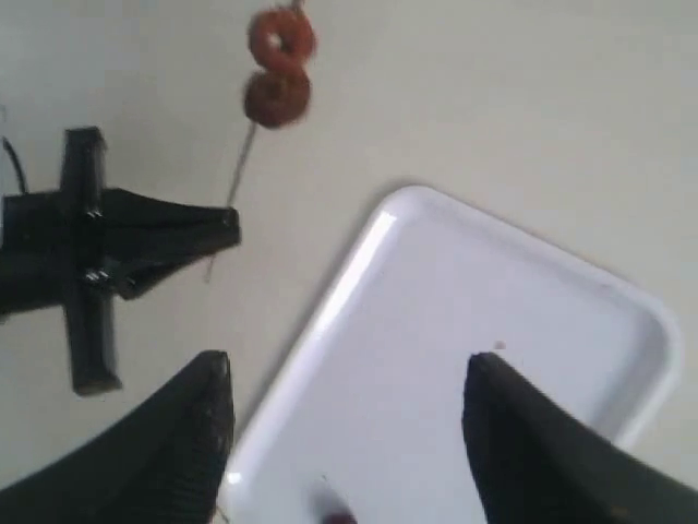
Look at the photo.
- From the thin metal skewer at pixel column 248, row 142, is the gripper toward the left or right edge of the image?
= right
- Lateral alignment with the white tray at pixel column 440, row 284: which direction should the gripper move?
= right
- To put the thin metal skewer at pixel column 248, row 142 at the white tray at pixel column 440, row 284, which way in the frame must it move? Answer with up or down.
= down
